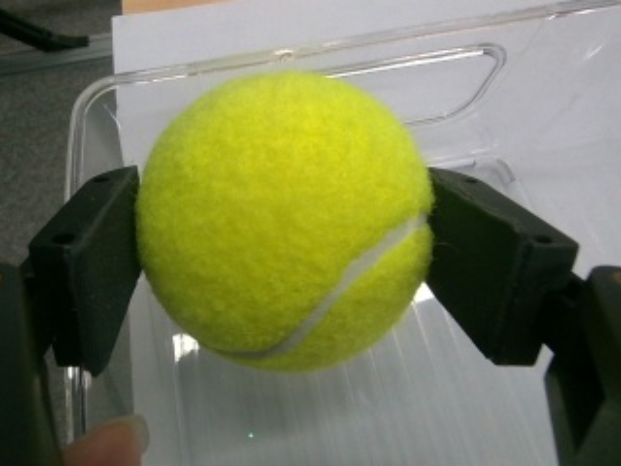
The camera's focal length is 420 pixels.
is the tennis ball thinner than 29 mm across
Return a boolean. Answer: False
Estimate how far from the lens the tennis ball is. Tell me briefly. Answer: 81 mm from the camera.
